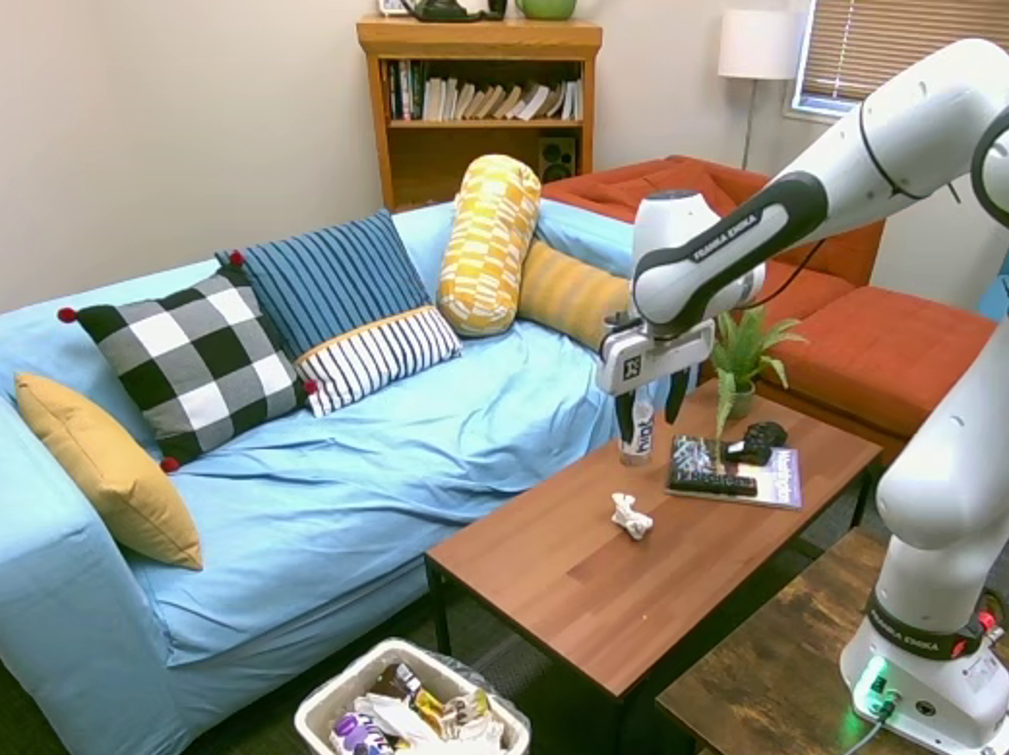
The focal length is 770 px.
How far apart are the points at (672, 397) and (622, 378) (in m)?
0.142
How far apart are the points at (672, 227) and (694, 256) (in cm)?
12.9
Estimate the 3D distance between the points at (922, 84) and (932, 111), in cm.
2.5
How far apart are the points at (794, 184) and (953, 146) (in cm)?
13.8
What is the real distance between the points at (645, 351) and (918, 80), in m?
0.465
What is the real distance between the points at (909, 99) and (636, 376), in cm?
47.7
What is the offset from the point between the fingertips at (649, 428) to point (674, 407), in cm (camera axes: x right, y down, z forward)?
3.8, -3.2, -0.2
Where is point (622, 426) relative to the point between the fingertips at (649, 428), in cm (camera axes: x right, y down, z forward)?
-4.3, -0.1, -3.5
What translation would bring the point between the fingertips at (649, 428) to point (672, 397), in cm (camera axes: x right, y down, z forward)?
3.4, -4.6, -0.6
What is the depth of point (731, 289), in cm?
90.0
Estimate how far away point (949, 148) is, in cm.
67.9
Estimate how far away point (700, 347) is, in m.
1.114
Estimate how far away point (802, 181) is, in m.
0.740
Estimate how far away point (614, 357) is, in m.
1.010
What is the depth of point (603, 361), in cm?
102.6
